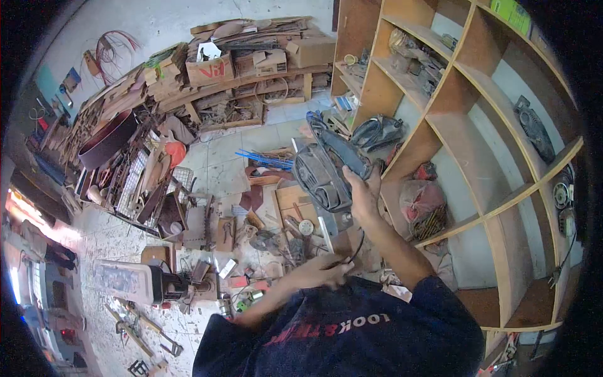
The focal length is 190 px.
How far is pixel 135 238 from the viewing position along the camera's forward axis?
147.7 cm

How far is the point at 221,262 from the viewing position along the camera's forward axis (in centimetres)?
141.4

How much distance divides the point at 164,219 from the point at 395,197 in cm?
143.0

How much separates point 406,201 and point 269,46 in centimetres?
183.6

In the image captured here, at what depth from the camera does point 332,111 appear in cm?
138.9

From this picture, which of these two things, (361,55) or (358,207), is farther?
(361,55)

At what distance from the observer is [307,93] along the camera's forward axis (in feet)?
6.431

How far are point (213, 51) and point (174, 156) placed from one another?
1.118m

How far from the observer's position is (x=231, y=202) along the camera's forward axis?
163.0cm

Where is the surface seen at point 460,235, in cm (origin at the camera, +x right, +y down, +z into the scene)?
(86.7, 20.4, 71.5)

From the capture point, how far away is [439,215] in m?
0.780

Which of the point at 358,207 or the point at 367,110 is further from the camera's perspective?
the point at 367,110

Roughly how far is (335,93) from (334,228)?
113.1cm

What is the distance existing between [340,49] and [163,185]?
132.2 cm

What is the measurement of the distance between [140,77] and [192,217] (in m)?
1.495

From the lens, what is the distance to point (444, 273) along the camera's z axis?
29.00 inches

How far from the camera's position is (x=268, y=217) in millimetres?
1567

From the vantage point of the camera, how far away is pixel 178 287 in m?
0.697

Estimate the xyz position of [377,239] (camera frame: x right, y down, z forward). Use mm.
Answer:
(172, 88, 368)

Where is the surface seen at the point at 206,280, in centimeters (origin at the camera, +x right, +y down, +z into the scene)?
(-69.6, 65.6, 130.4)
